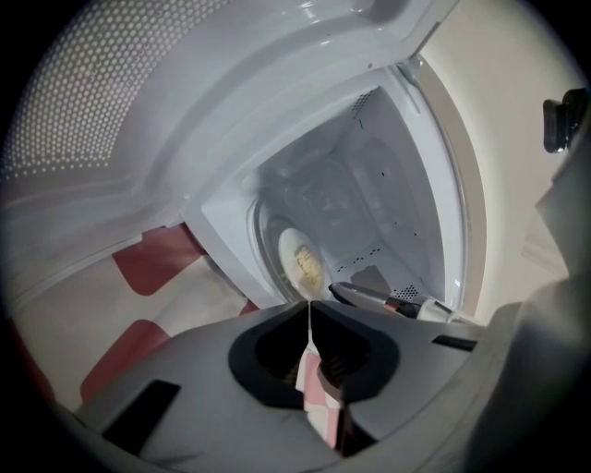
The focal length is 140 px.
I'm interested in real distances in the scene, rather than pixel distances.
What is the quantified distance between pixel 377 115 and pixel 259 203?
0.174 meters

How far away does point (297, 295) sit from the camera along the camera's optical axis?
6.12 inches

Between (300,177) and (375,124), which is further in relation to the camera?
(300,177)

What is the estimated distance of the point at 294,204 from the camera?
0.349m

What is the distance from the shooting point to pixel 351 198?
1.098 feet

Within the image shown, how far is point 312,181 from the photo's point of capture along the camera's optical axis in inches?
12.88

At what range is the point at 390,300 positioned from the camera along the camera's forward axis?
129mm

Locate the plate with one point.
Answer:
(300, 260)

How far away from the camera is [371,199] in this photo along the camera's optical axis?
0.958ft

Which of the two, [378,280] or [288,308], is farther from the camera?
[378,280]

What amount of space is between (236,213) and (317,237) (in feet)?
0.847

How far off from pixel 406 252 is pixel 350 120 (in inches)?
9.97

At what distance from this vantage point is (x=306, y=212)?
14.03 inches

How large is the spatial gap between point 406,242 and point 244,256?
0.278m

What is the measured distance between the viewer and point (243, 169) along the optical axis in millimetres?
98

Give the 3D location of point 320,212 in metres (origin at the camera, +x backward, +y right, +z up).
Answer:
(-0.354, 0.048, 0.055)

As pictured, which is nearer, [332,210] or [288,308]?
[288,308]

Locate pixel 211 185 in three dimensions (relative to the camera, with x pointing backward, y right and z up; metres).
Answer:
(-0.091, -0.068, 0.036)
